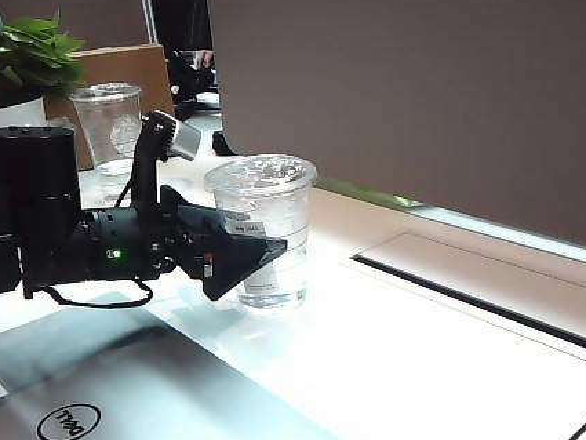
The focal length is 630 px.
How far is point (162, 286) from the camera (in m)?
0.63
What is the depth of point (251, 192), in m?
0.50
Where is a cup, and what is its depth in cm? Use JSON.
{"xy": [261, 191], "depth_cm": 50.1}
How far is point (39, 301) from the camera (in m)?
0.62
